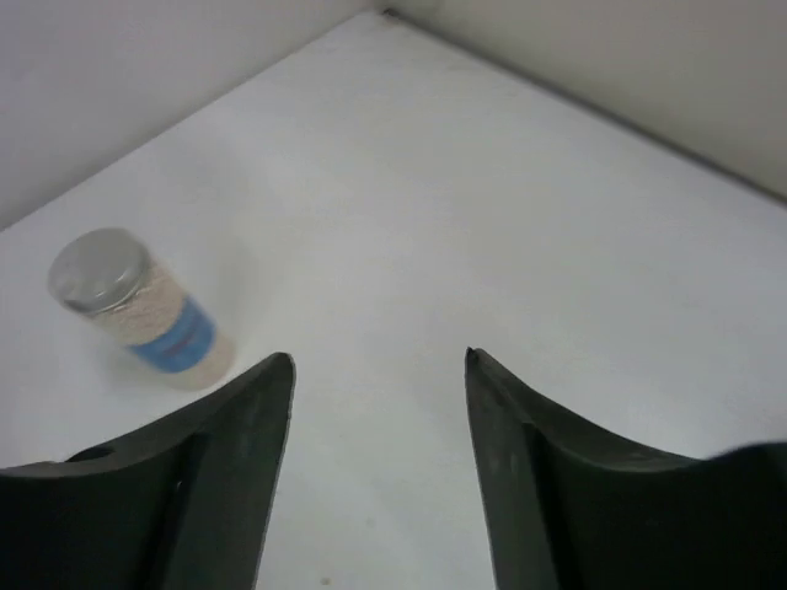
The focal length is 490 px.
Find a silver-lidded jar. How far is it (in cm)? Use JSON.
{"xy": [107, 279], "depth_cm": 29.7}
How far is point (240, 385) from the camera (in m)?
0.11
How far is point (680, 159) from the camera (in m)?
0.47
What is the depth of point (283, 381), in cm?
13.5
